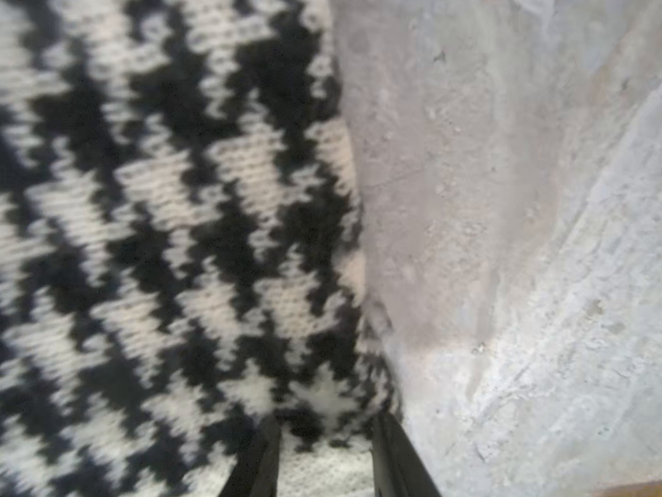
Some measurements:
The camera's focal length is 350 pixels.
> In the image from the wrist camera, what shift lines the gripper up on the black-and-white houndstooth scarf located at 106,258 (centimetres)?
Left 5.5 cm, then up 4.4 cm.
> Determine the axial distance between the fingertips and the black-and-white houndstooth scarf located at 106,258. I need it in centimetres.
0.9 cm.
